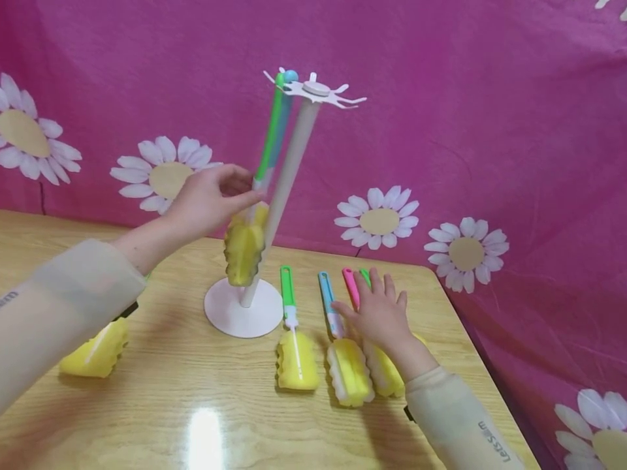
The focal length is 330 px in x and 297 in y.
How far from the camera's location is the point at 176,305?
520 millimetres

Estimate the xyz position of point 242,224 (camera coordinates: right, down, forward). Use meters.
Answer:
(-0.087, -0.015, 0.391)

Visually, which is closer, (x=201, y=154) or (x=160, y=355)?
(x=160, y=355)

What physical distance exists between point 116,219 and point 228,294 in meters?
0.267

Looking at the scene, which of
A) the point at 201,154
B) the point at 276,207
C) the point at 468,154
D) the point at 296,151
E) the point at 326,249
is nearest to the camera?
the point at 296,151

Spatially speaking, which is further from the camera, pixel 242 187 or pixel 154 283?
pixel 154 283

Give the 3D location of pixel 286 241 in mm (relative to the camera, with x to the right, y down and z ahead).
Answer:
(-59, 15, 711)

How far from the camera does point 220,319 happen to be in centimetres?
52.2

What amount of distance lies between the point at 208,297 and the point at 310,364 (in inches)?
8.16

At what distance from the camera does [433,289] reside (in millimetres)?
745

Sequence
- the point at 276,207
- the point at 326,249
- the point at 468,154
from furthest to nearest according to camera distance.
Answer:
the point at 326,249
the point at 468,154
the point at 276,207

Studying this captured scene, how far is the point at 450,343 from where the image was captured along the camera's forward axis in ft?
2.065

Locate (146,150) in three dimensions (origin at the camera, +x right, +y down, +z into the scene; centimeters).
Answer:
(-25.8, -14.7, 49.0)

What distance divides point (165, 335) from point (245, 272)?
0.193 metres

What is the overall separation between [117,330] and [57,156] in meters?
0.311

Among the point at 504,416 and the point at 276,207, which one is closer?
the point at 276,207

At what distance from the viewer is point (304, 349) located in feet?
1.637

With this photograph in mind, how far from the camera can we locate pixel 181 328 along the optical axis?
0.495 meters

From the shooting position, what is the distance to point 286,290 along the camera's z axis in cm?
61.4

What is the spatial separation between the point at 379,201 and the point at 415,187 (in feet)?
0.249

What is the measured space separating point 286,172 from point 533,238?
1.506ft

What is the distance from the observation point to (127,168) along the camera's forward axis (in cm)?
50.0

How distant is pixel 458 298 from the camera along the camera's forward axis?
28.05 inches
